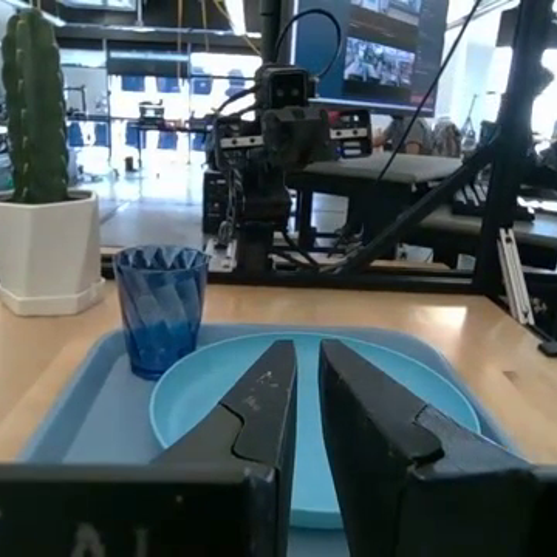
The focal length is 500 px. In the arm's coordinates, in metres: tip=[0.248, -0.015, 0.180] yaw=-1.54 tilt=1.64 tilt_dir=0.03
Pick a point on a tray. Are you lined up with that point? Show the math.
Tray: pixel (93, 430)
Going straight down, the gripper lands: below the picture
Gap right in the picture ≈ -0.138 m
Gap up in the picture ≈ 0.243 m
Picture right, in the arm's axes = (cos(yaw), sin(yaw)) = (cos(-1.54), sin(-1.54)) = (0.031, -1.000)
Picture up, in the arm's axes = (-sin(yaw), cos(yaw)) = (1.000, 0.031)
Move = gap right · picture right + gap up · picture up = -0.138 · (0.031, -1.000) + 0.243 · (1.000, 0.031) = (0.239, 0.146) m
Goal = tip + move = (0.248, -0.015) + (0.239, 0.146) = (0.487, 0.131) m
Length of the move = √(0.239² + 0.146²) = 0.280 m
Lined up (within 0.02 m)? 0.280 ≥ 0.02, so no
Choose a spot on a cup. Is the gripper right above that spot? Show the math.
Cup: pixel (155, 299)
Going straight down, the gripper lands: below the picture
Gap right in the picture ≈ -0.100 m
Gap up in the picture ≈ 0.311 m
Picture right, in the arm's axes = (cos(yaw), sin(yaw)) = (cos(-1.54), sin(-1.54)) = (0.031, -1.000)
Picture up, in the arm's axes = (-sin(yaw), cos(yaw)) = (1.000, 0.031)
Move = gap right · picture right + gap up · picture up = -0.100 · (0.031, -1.000) + 0.311 · (1.000, 0.031) = (0.308, 0.110) m
Goal = tip + move = (0.248, -0.015) + (0.308, 0.110) = (0.556, 0.095) m
Length of the move = √(0.308² + 0.110²) = 0.327 m
Lined up (within 0.02 m)? 0.327 ≥ 0.02, so no
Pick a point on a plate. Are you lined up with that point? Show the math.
Plate: pixel (203, 376)
Going straight down, the gripper lands: below the picture
Gap right in the picture ≈ -0.058 m
Gap up in the picture ≈ 0.297 m
Picture right, in the arm's axes = (cos(yaw), sin(yaw)) = (cos(-1.54), sin(-1.54)) = (0.031, -1.000)
Picture up, in the arm's axes = (-sin(yaw), cos(yaw)) = (1.000, 0.031)
Move = gap right · picture right + gap up · picture up = -0.058 · (0.031, -1.000) + 0.297 · (1.000, 0.031) = (0.295, 0.067) m
Goal = tip + move = (0.248, -0.015) + (0.295, 0.067) = (0.543, 0.052) m
Length of the move = √(0.295² + 0.067²) = 0.303 m
Lined up (within 0.02 m)? 0.303 ≥ 0.02, so no
